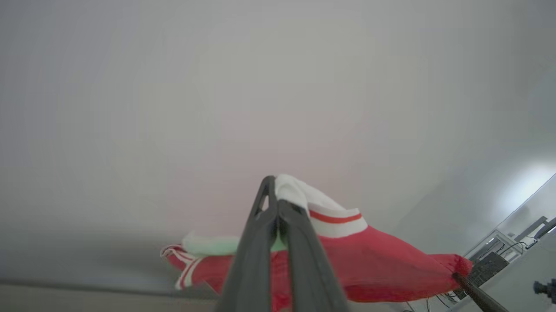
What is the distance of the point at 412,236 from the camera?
1.976 ft

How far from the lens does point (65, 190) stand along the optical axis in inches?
10.13

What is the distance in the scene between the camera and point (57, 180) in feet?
0.836

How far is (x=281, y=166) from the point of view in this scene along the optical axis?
0.339 metres

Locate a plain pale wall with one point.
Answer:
[217, 87]
